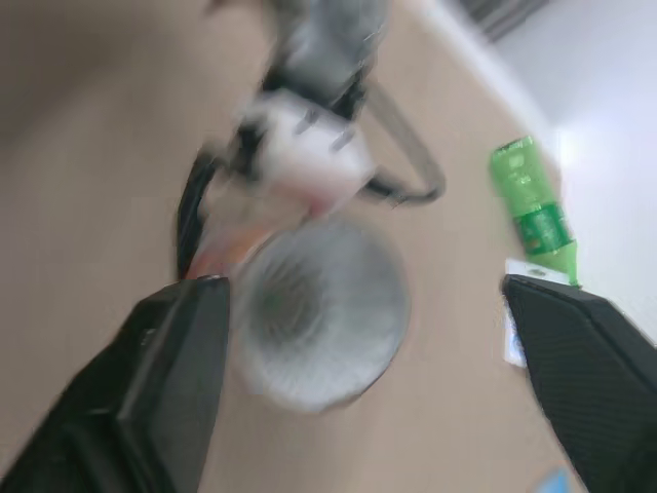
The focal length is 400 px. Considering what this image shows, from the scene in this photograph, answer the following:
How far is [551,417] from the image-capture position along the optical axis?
3.19 inches

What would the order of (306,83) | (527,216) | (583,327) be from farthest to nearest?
(527,216), (306,83), (583,327)

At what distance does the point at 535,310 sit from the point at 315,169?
11.6cm

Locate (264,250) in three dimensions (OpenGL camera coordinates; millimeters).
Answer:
(-23, -1, -139)

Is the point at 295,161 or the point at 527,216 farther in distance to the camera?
the point at 527,216

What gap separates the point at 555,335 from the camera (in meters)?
0.079

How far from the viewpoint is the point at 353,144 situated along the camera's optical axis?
0.191m

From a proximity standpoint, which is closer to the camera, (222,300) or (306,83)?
(222,300)

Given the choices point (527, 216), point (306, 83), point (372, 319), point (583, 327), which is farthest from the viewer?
point (527, 216)

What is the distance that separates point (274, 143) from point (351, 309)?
0.081 m

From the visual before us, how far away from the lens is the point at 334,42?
8.83 inches

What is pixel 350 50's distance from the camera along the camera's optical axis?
0.747ft

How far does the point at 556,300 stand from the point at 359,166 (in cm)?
11.9

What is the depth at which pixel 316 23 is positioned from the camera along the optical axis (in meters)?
0.220

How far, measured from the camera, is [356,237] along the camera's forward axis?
0.147 m

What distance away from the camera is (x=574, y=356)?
0.073 meters

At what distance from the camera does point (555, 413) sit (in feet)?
0.262

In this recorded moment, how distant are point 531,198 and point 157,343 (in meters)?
0.592

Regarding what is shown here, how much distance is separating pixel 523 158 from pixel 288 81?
0.453 m

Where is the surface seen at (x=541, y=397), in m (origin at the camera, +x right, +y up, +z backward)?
(0.045, -0.032, -0.085)

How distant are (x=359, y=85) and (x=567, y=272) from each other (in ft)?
1.570

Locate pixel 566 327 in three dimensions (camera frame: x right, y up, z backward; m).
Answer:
(0.045, -0.015, -0.076)

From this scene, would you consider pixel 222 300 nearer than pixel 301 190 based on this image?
Yes
